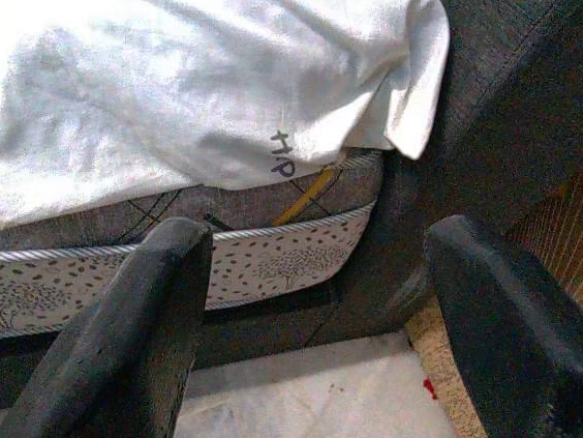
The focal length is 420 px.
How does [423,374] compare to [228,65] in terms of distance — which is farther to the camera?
[423,374]

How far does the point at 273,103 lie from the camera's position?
0.31 m

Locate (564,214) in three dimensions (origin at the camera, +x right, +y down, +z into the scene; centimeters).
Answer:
(38.5, -0.6, 59.4)

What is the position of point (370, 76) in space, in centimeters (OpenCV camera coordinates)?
(6.1, -11.0, 32.1)

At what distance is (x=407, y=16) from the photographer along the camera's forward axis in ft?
1.01

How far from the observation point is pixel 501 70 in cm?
31.0

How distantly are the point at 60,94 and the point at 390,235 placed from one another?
0.34 meters

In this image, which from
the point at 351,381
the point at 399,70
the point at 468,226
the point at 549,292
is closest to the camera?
the point at 549,292

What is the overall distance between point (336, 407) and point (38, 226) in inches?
21.20

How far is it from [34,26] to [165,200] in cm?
14.3

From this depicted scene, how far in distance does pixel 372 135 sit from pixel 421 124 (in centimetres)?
4.3

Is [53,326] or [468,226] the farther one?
[53,326]

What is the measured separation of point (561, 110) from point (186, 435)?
602 mm

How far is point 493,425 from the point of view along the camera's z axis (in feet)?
0.25

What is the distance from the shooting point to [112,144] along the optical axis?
296 millimetres

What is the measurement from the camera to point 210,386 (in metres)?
0.65

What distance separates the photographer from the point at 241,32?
0.28 m

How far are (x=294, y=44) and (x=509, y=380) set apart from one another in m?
0.27

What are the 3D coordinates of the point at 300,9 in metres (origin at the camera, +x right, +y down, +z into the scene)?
(0.006, -0.144, 0.284)

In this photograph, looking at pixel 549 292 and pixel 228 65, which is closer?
pixel 549 292

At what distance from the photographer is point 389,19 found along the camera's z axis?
0.991ft

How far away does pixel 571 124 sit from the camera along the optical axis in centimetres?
36.9

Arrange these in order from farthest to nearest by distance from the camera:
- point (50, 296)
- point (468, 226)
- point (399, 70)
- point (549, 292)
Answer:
1. point (50, 296)
2. point (399, 70)
3. point (468, 226)
4. point (549, 292)
